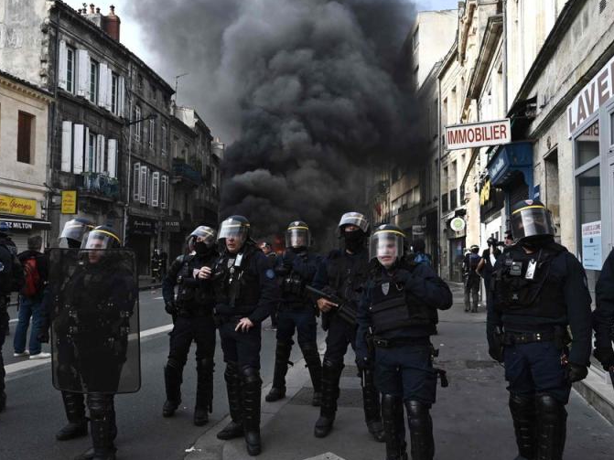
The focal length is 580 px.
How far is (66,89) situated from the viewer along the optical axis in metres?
20.8

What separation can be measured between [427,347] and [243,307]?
1.30m

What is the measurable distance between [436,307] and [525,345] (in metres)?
0.48

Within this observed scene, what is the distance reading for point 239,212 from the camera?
53.1 feet

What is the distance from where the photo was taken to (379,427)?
3912mm

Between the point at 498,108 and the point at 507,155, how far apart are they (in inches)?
176

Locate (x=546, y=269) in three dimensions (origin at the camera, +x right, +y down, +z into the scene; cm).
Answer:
(124, 21, 312)

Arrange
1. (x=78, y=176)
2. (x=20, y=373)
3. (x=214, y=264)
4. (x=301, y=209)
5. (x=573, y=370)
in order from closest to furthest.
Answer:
(x=573, y=370) < (x=214, y=264) < (x=20, y=373) < (x=301, y=209) < (x=78, y=176)

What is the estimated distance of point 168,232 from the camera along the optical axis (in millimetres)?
29182

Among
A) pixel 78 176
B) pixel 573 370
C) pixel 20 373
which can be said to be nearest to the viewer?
pixel 573 370

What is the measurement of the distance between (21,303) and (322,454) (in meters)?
4.76

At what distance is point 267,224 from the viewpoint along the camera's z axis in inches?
638

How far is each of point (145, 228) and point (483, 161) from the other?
15.5 metres

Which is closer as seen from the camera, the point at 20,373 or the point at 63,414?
the point at 63,414

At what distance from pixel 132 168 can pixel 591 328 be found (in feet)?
81.2

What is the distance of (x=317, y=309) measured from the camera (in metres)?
4.57

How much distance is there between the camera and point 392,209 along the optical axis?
34999mm

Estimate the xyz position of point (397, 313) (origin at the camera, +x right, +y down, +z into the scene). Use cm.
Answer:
(49, 45, 321)

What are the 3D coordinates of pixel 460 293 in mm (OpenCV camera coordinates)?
(4917, 2031, 19075)

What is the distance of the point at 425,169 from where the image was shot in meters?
28.6

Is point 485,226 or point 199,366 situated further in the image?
point 485,226

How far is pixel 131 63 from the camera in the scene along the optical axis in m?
25.7

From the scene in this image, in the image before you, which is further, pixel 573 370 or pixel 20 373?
pixel 20 373
